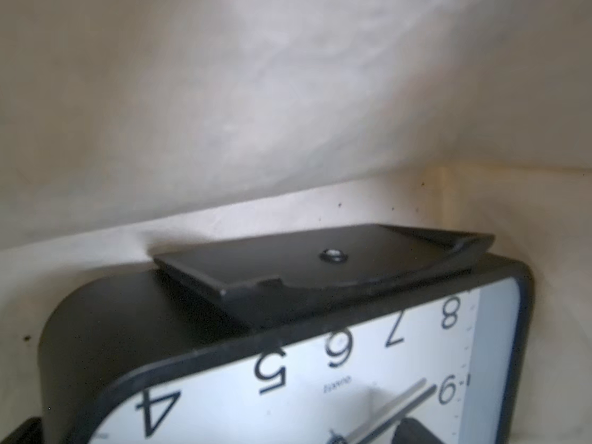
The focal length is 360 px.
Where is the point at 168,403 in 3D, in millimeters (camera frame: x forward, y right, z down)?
(77, -30, 39)

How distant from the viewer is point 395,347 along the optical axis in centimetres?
11.7

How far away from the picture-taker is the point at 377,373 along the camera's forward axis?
0.374ft

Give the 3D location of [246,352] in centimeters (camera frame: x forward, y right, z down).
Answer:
(8.7, -1.3, 3.0)

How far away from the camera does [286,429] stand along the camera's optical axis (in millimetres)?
97

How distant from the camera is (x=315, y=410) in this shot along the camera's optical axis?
4.01 inches

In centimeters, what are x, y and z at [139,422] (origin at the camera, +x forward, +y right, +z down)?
(7.3, -3.5, 4.2)

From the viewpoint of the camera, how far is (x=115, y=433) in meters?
0.070

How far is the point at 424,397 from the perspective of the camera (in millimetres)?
138

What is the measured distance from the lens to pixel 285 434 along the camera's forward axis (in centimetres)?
9.7

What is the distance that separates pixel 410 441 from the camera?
0.307ft

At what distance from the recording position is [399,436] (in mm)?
99
